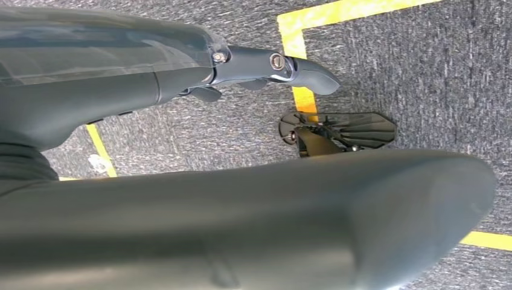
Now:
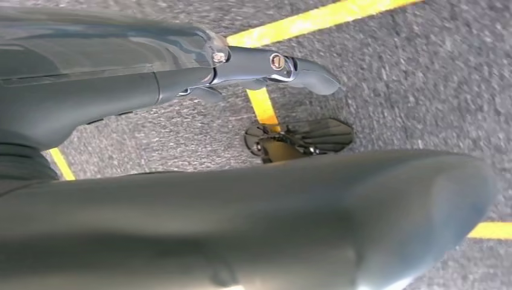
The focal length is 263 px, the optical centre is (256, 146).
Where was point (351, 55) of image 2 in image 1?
[412, 45]
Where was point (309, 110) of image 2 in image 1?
[352, 102]
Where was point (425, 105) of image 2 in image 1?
[485, 108]
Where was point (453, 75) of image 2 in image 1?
out of view
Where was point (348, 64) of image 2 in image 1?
[407, 55]
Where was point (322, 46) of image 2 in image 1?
[381, 32]
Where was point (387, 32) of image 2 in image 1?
[461, 22]
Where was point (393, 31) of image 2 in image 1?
[469, 20]
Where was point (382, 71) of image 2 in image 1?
[444, 66]
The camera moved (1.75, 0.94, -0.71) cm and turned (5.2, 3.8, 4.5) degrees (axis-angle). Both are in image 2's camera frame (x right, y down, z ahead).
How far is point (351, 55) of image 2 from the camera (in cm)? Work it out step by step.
Match in image 1: (412, 45)
Lens distortion: small
Without the rotation = (412, 45) rotated by (-5.2, -3.8, -4.5) degrees = (378, 64)
Disparity in x = 378 - 351 = 27 px
Pixels from centre = 378 - 256 = 122 px
Depth = (focal length · move right - pixels from centre · move ahead) / disparity = (263 · 1.75 - 122 · (-0.71)) / 27 = (460.25 - (-86.62)) / 27 = 546.87 / 27 = 20.3 cm
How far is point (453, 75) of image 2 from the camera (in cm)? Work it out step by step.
Match in image 1: out of view, so can't triangulate
Estimated depth ≈ 19.0 cm
